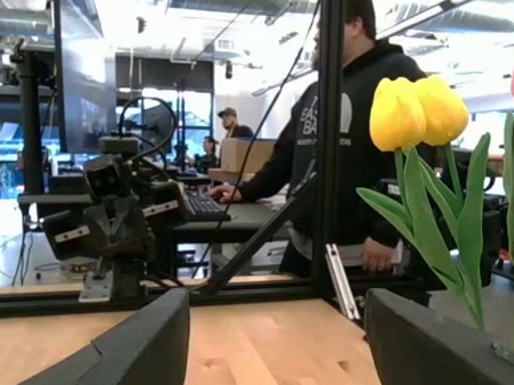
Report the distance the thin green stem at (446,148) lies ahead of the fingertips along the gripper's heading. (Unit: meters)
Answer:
0.19 meters along the approach axis.
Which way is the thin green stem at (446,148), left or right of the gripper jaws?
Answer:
It's right for the thin green stem at (446,148).
